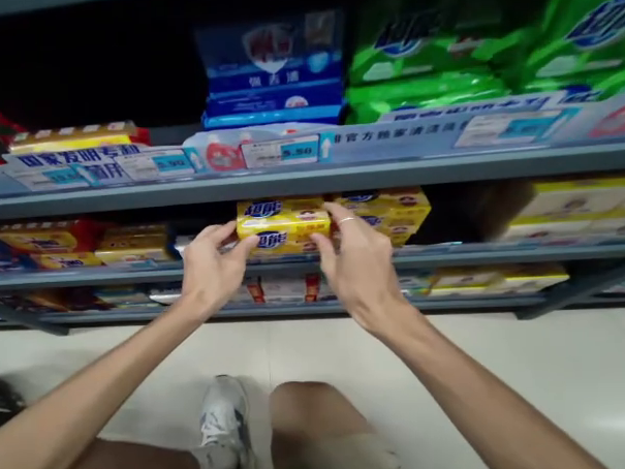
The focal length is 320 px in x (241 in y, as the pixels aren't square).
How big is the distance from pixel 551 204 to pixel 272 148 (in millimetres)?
351

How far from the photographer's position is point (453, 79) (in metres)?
0.324

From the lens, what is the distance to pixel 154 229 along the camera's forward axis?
19.11 inches

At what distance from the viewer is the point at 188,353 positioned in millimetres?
673

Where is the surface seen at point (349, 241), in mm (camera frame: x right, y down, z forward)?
(33, 11, 320)

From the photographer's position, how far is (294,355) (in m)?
0.762

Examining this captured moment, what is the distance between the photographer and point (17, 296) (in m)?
0.570

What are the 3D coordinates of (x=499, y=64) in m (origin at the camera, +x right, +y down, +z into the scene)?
(0.144, -0.177, 0.326)

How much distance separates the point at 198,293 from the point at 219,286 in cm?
2.6

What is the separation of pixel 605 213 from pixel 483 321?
511mm

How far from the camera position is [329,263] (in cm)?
35.1

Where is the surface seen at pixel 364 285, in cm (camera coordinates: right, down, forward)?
(4.8, 6.6, 31.7)

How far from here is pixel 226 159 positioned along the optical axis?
1.013ft

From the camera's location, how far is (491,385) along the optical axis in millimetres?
274

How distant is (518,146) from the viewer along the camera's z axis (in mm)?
346

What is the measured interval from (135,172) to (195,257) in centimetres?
12.5

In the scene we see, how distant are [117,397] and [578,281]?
82.6 centimetres
